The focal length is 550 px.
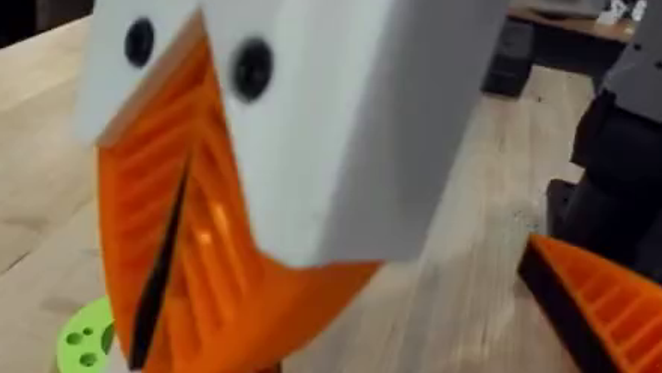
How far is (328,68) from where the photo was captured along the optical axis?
0.309 feet

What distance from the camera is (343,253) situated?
10.2cm

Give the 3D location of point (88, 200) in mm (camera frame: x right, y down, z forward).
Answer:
(-216, 12, 467)

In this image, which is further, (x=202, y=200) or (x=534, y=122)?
(x=534, y=122)

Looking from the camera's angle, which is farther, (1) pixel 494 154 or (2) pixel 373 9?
(1) pixel 494 154

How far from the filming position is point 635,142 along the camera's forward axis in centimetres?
40.5

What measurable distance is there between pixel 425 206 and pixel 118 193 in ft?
0.282

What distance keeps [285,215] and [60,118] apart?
1.886ft

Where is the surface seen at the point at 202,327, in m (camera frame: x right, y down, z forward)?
(-0.030, 0.033, 0.124)

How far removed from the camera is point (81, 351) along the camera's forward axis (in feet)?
1.007

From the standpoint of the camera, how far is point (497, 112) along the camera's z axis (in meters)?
0.765

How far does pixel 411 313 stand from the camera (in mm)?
412

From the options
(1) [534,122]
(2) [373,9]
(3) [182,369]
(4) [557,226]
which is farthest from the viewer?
(1) [534,122]

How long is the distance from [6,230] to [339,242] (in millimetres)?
411

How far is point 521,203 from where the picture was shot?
571mm

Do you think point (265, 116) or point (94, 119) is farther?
point (94, 119)

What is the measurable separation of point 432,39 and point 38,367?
12.72 inches

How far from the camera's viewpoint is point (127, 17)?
0.140 metres

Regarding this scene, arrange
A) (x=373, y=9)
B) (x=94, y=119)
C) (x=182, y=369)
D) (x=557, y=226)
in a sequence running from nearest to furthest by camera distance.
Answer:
(x=373, y=9) → (x=182, y=369) → (x=94, y=119) → (x=557, y=226)

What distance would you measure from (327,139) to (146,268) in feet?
0.258

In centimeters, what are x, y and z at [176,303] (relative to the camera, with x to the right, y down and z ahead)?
(-3.8, 2.9, 13.0)

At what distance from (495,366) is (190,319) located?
0.996ft

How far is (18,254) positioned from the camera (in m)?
0.396
